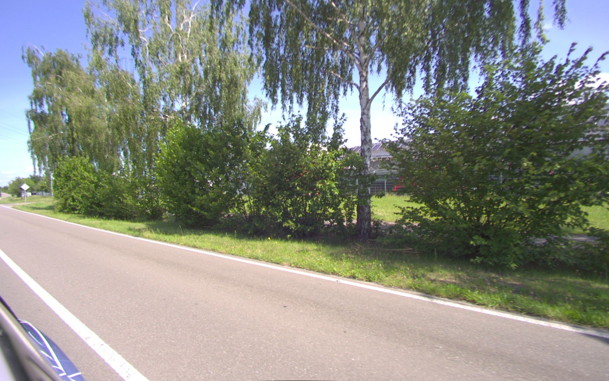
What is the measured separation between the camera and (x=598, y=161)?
4556 millimetres

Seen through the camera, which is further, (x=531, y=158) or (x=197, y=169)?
(x=197, y=169)

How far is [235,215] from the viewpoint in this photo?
12121 mm

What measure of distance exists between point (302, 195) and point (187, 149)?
6.23m

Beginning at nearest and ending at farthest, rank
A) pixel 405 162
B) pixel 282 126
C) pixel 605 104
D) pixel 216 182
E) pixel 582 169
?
1. pixel 605 104
2. pixel 582 169
3. pixel 405 162
4. pixel 282 126
5. pixel 216 182

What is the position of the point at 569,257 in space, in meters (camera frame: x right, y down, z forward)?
(4.72, 1.16, 5.54)

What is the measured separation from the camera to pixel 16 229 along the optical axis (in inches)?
567

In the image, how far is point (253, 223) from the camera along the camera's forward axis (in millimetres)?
11798

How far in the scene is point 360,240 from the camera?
900 centimetres

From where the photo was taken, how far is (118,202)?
18554mm

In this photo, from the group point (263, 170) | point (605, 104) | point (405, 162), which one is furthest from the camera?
point (263, 170)

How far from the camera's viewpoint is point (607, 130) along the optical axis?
487 centimetres

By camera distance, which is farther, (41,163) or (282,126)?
(41,163)

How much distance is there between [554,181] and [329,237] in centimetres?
575

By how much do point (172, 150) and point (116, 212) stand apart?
828 centimetres

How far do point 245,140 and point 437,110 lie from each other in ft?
18.4

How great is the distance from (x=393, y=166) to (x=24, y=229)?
16190mm

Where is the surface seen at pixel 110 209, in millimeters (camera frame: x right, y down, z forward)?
(-10603, 1093, 17689)

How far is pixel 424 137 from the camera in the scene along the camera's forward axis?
670 cm

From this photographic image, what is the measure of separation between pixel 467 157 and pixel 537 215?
4.91 feet

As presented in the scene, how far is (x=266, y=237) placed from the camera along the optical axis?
10.6 m

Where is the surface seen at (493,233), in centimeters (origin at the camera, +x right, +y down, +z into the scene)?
(397, 87, 649)

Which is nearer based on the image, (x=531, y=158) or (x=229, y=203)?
(x=531, y=158)
